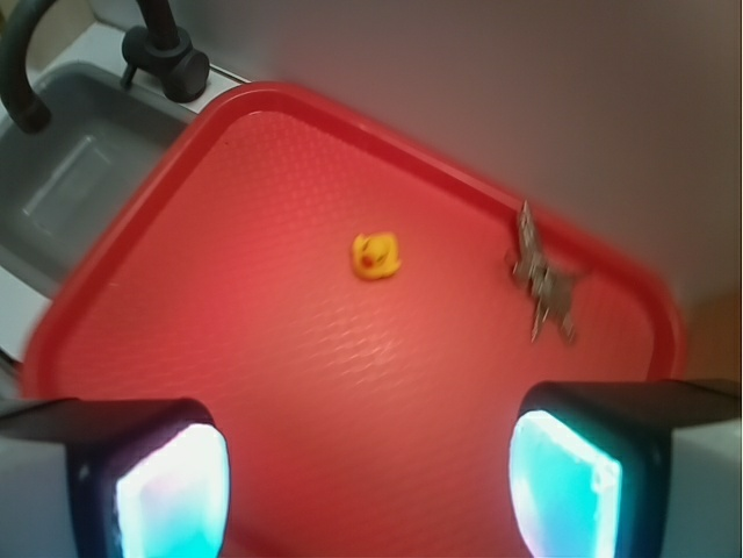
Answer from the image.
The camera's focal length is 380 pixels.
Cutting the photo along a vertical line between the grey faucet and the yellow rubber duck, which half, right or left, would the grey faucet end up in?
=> left
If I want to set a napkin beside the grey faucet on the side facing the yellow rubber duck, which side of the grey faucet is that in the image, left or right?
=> right
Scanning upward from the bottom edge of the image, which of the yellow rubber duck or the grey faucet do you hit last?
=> the grey faucet
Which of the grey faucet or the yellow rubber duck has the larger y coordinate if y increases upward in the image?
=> the grey faucet
